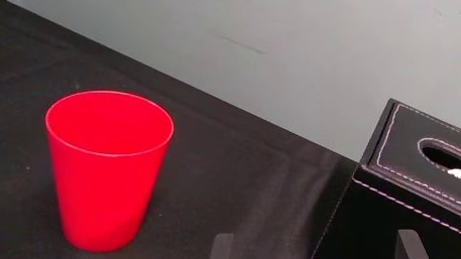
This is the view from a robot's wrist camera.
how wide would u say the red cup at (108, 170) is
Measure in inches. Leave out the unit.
2.3
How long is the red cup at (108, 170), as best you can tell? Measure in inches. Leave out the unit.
3.7
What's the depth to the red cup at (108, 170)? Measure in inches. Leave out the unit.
7.7
